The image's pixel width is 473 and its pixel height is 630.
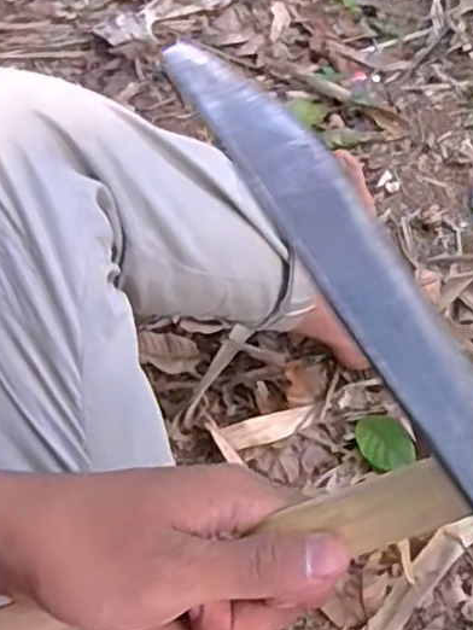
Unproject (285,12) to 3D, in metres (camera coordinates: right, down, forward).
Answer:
(0.073, -0.450, 1.054)

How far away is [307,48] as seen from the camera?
39.33 inches

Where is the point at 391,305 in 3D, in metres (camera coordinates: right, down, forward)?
(0.050, -0.003, 0.233)

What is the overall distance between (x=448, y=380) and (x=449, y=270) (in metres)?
0.556

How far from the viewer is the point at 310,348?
75.5 centimetres

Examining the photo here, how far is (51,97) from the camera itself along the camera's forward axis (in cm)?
44.9

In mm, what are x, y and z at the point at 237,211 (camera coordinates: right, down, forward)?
(2, -81, 570)

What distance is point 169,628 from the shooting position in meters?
0.293

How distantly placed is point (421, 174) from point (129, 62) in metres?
0.425

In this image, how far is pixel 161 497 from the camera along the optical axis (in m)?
0.279

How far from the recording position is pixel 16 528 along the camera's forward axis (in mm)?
282

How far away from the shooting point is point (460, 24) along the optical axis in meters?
1.022

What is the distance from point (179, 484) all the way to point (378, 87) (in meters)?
0.789

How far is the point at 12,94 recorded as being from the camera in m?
0.433

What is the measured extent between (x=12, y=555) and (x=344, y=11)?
96.2cm

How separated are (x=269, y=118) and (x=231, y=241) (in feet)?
1.115

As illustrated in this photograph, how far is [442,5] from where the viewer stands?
3.429ft

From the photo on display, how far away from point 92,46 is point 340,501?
87.4 cm
